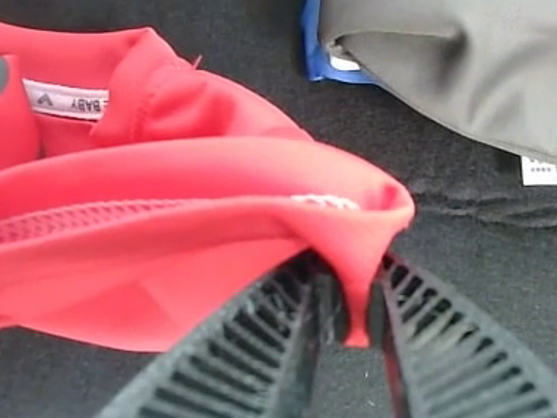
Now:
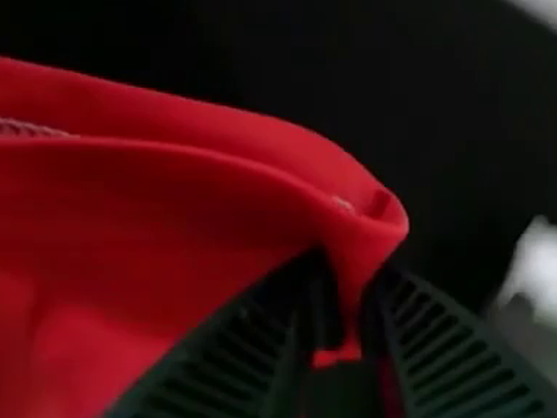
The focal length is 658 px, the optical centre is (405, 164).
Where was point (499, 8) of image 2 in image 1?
out of view
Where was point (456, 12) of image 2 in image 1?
out of view
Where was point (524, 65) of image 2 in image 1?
out of view
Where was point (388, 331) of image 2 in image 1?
on the gripper
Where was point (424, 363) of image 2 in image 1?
on the gripper
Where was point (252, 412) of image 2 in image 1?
on the gripper
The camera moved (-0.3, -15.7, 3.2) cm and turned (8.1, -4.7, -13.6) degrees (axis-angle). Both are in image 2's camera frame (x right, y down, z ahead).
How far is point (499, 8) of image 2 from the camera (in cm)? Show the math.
Same point in image 1: out of view, so can't triangulate
Depth by eye ≈ 35.0 cm
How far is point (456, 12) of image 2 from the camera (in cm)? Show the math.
Same point in image 1: out of view, so can't triangulate
Depth by eye ≈ 34.2 cm
